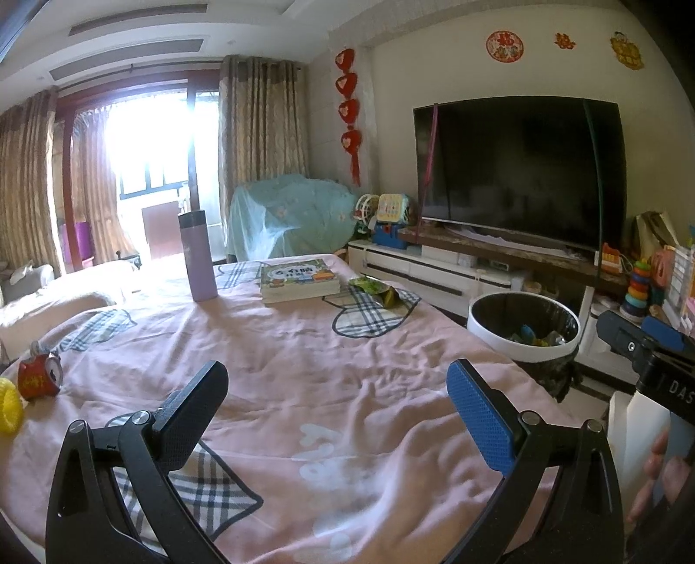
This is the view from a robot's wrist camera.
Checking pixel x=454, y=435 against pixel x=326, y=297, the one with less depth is pixel x=454, y=435.
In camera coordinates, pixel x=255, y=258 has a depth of 1.987 m.
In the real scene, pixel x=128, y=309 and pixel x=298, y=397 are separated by 0.496 m, point to point.
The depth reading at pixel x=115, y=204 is 2.594 m.
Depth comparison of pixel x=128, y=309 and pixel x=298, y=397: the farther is pixel x=128, y=309.
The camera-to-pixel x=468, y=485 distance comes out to 0.146 m.
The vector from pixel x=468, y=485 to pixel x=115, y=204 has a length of 4.100 m.
